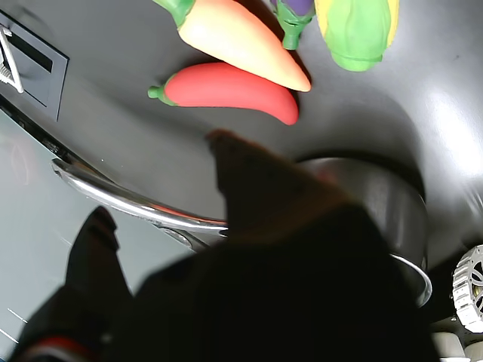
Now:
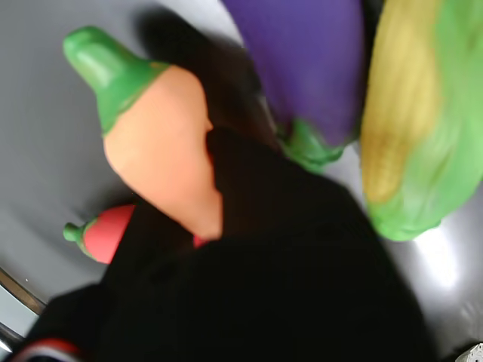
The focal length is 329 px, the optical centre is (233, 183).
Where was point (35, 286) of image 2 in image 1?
[110, 164]
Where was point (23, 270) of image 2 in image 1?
[101, 149]
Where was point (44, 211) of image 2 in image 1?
[131, 84]
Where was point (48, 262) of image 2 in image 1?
[127, 133]
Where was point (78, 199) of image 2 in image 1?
[160, 69]
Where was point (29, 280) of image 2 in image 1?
[105, 158]
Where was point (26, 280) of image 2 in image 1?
[102, 160]
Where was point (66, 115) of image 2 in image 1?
[155, 11]
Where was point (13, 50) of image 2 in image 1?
out of view
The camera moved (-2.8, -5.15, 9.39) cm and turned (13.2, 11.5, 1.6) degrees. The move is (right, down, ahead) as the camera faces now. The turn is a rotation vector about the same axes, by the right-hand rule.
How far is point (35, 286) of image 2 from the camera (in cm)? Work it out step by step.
In image 1: (110, 164)
Lens distortion: too large to triangulate
Depth by eye ≈ 34.3 cm
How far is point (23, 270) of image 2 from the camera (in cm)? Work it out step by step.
In image 1: (101, 149)
Lens distortion: too large to triangulate
Depth by eye ≈ 32.1 cm
